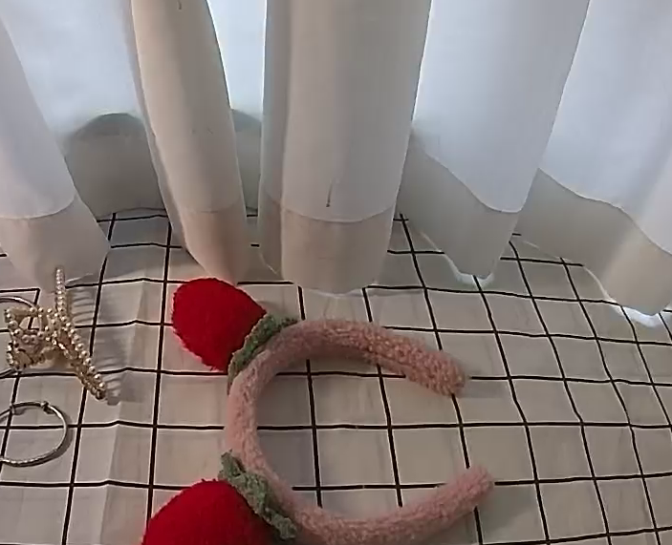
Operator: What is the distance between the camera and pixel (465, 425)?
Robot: Around 14.2 inches
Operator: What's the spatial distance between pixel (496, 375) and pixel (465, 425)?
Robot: Around 2.0 inches
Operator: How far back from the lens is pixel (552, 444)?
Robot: Around 14.3 inches
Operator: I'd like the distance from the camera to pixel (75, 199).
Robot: Around 14.1 inches
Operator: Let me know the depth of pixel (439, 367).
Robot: Around 14.3 inches
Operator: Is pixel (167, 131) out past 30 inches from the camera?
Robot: No
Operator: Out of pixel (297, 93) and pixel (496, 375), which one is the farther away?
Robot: Pixel (496, 375)
